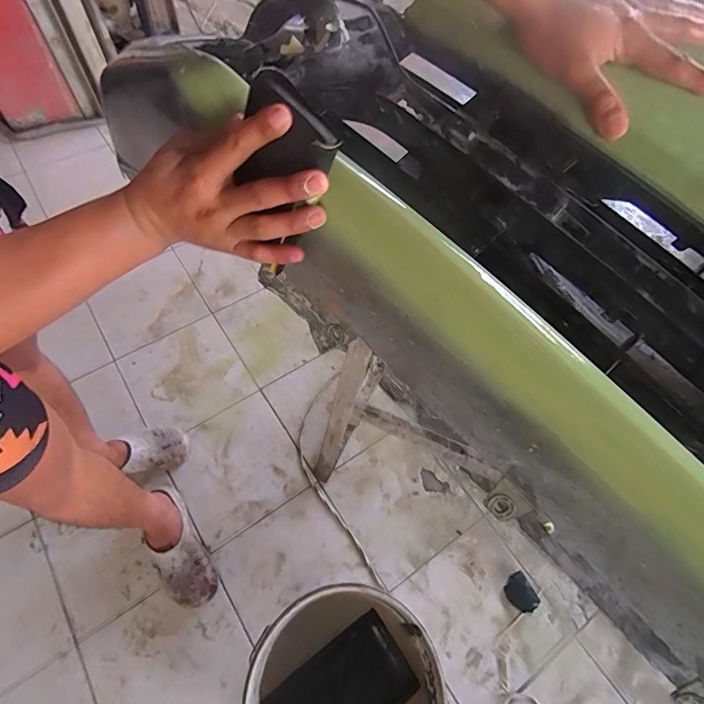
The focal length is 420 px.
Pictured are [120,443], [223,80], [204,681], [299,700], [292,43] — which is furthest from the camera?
[120,443]

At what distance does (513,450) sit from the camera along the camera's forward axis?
1.142ft

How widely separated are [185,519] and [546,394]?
3.165ft

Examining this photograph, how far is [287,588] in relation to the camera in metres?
0.971

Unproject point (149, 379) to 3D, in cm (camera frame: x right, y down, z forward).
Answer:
(-57.6, 7.9, 120.2)

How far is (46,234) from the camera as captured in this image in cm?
32.3

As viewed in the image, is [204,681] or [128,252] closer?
[128,252]

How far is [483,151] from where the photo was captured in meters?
0.328

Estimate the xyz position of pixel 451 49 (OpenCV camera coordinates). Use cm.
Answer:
(9.0, -27.3, 38.2)

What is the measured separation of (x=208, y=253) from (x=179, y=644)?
3.574 feet

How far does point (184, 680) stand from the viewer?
0.887 metres

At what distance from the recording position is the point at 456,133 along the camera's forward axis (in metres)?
0.333

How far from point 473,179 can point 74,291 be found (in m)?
0.330

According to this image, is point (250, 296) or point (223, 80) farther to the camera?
point (250, 296)

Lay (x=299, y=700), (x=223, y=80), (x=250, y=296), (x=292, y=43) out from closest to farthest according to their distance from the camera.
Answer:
(x=223, y=80), (x=292, y=43), (x=299, y=700), (x=250, y=296)

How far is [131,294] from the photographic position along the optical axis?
4.397 feet

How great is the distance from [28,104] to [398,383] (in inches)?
68.86

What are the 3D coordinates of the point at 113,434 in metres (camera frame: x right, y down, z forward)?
(-0.634, 0.218, 1.124)

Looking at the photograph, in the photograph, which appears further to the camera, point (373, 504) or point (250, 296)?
point (250, 296)

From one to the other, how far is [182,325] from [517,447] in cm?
116.9

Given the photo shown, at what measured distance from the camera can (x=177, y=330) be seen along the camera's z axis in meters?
1.287

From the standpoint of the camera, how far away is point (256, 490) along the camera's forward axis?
3.523ft

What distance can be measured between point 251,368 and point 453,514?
0.684m
